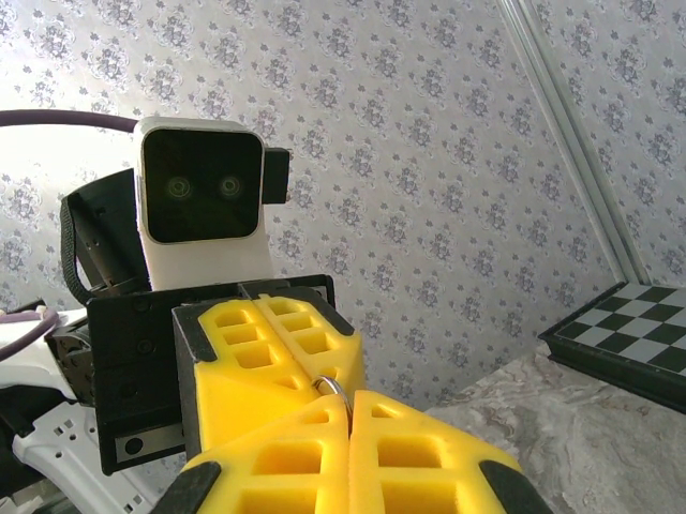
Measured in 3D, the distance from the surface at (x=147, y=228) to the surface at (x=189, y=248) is 17 mm.
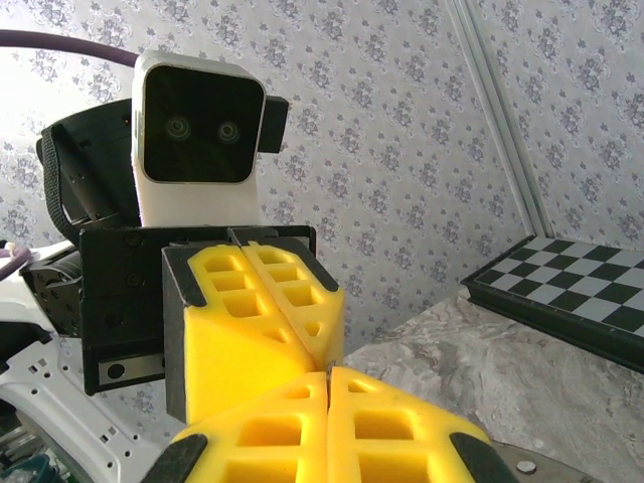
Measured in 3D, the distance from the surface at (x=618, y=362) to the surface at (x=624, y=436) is 103 mm.
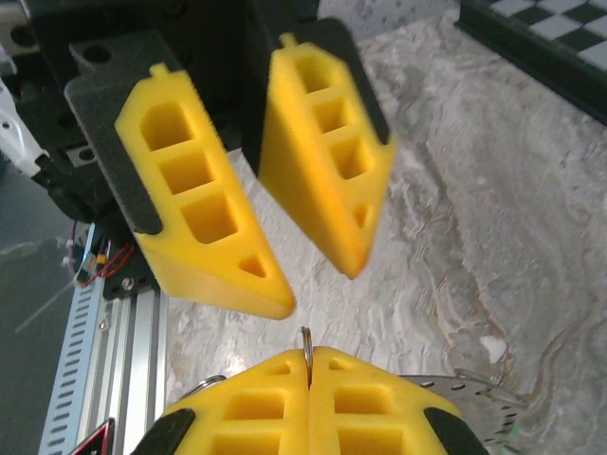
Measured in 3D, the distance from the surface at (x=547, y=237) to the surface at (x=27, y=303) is 599 mm.
